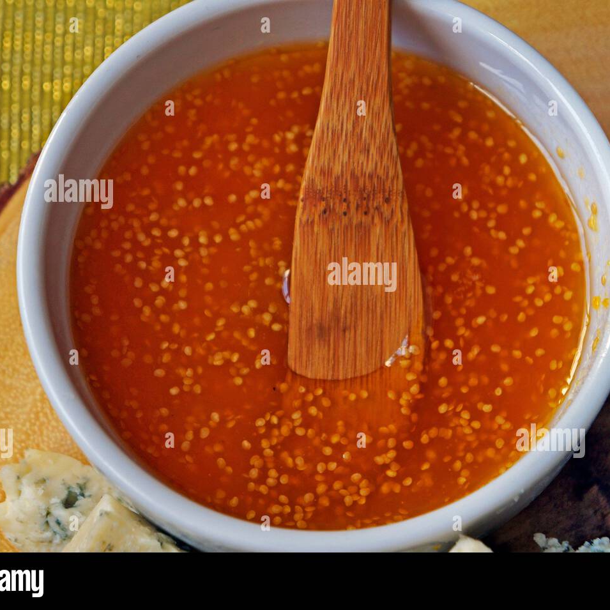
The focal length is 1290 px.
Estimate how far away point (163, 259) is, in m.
0.180
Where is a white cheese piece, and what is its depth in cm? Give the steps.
Location: (46, 501)
Edge pixels: (1, 529), (92, 469)
Size in pixels = sqrt((92 - 1)^2 + (529 - 469)^2) = 109 px
Actual size: about 1.6 cm
Depth = focal length * actual size / size in pixels = 1290 * 1.6 / 109 = 18.9 cm
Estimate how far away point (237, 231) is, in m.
0.181
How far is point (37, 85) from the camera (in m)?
0.201
